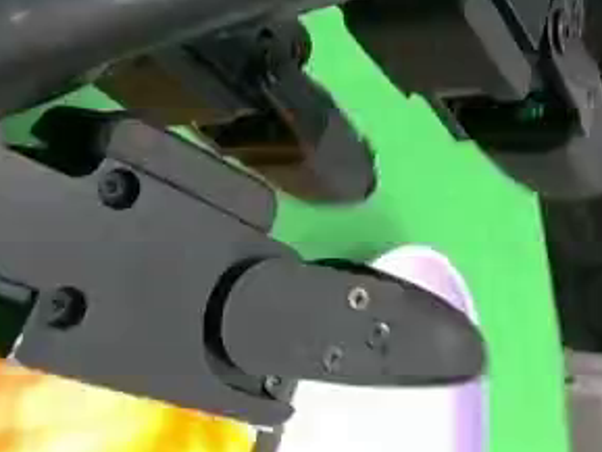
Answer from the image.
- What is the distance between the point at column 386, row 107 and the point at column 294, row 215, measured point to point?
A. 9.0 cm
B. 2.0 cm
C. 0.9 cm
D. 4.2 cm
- A
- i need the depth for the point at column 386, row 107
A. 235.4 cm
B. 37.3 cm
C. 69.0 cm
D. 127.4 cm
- B
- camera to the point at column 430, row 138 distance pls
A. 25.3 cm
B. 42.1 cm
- B
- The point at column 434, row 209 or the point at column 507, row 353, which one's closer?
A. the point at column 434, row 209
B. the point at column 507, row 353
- A
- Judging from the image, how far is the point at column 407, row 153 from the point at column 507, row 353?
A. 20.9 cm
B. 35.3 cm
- A
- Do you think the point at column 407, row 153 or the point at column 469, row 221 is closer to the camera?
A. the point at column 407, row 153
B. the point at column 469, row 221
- A
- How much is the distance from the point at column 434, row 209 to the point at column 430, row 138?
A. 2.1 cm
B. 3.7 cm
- B
